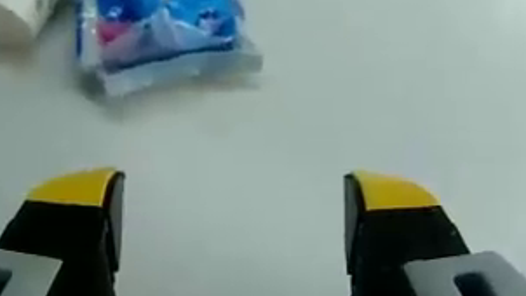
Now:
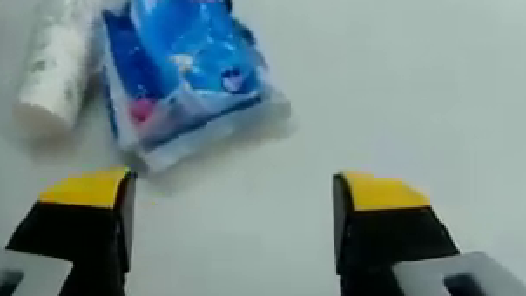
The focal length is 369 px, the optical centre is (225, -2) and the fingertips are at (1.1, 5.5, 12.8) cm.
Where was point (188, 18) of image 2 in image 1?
out of view
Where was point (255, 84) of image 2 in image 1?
[231, 31]
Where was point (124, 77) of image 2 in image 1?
out of view
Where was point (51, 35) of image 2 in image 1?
out of view
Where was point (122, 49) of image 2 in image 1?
out of view
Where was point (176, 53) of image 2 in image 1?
out of view
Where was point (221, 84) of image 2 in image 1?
[197, 23]
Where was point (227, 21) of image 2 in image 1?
out of view
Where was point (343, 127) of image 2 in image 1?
[312, 92]
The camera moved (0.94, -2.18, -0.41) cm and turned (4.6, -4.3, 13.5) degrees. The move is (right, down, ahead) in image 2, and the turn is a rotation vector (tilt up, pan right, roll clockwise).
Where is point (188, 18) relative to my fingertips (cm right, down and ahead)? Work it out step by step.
Match in image 1: out of view, so can't triangulate
Estimated depth: about 29.0 cm
Right of the camera = (x - centre x) * depth / focal length = (188 - 225) * 29.0 / 369 = -2.9 cm
Down from the camera = (y - centre y) * depth / focal length = (18 - (-2)) * 29.0 / 369 = 1.6 cm
From the fingertips = (right, down, depth) - fingertips = (-2.9, 1.6, 29.0) - (1.1, 5.5, 12.8) = (-4.0, -3.9, 16.2) cm
Between the fingers? no
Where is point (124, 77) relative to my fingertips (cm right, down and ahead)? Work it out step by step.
Match in image 1: out of view, so can't triangulate
Estimated depth: about 26.8 cm
Right of the camera: about -7.7 cm
Down from the camera: about 6.0 cm
From the fingertips = (right, down, depth) - fingertips = (-7.7, 6.0, 26.8) - (1.1, 5.5, 12.8) = (-8.8, 0.5, 14.0) cm
Between the fingers? no
